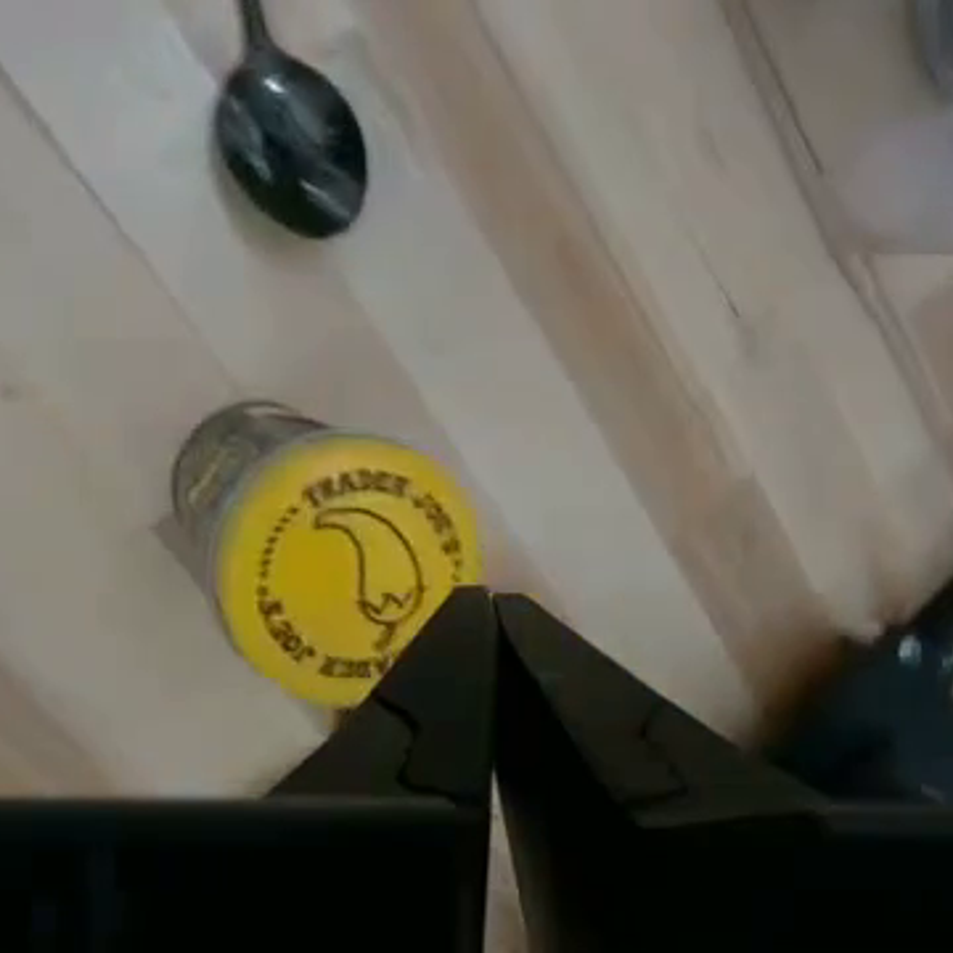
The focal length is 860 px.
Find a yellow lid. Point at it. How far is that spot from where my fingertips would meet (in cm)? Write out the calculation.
Where the fingertips would meet: pixel (496, 624), depth ≈ 10.9 cm
Yellow lid: pixel (345, 554), depth ≈ 14.8 cm
Ahead = object depth − fingertip depth = 14.8 − 10.9 = 3.9 cm
Right of the fingertips ≈ -2.2 cm
Down from the fingertips ≈ -0.5 cm
Distance = √(ahead² + right² + down²) = √(3.9² + (-2.2)² + (-0.5)²) = 4.5 cm
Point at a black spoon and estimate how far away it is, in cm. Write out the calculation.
Location: (287, 128)
Edge pixels: (230, 72), (356, 215)
Size in the image = √((356 − 230)² + (215 − 72)²) = 191 px
Real size ≈ 5.0 cm
Depth = focal length × real size / size in the image = 860 × 5.0 / 191 = 22.5 cm
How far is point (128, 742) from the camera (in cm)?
24.9
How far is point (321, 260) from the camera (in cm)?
24.8
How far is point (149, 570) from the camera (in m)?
0.244
